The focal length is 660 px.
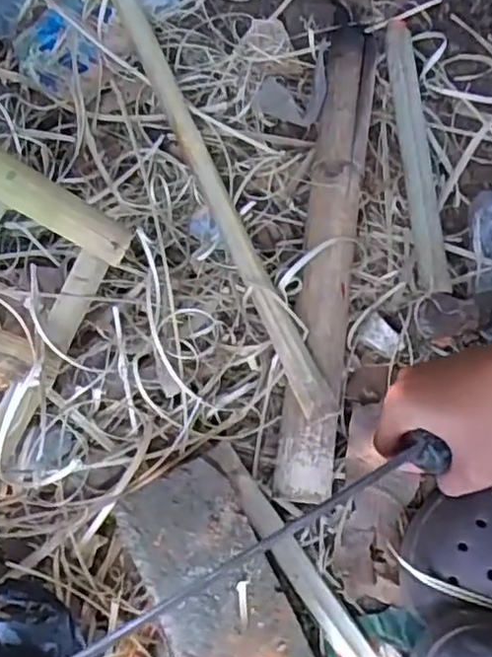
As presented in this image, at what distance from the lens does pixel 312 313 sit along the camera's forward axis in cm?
52.2

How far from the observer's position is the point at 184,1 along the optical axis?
0.636 m

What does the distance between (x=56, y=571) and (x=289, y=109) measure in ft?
1.352

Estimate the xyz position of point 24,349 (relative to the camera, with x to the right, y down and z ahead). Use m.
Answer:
(-0.148, 0.014, 0.435)

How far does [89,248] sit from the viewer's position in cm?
46.0

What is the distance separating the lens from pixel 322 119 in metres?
0.576

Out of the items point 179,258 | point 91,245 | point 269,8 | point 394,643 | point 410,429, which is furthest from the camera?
point 269,8

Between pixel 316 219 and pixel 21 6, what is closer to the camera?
pixel 316 219

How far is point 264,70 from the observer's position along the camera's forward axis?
1.991 ft

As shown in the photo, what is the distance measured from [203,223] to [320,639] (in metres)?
0.336

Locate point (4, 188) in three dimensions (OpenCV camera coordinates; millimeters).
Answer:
(-155, -90, 411)

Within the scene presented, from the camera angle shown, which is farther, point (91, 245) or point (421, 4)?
point (421, 4)

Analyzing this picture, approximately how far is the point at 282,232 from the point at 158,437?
21.0cm

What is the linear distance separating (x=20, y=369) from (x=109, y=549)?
0.550 feet

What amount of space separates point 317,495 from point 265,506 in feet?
0.152

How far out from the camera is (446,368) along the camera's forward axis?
16.22 inches

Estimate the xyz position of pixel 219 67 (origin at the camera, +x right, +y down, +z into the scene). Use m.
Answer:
(-0.025, -0.245, 0.606)

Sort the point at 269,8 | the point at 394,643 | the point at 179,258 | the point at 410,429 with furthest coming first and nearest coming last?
1. the point at 269,8
2. the point at 179,258
3. the point at 394,643
4. the point at 410,429

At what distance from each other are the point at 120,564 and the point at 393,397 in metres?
0.244

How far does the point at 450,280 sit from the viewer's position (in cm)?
58.7

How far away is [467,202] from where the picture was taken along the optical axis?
0.615m

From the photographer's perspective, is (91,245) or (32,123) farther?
(32,123)

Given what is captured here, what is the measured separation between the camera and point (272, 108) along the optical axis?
563 millimetres
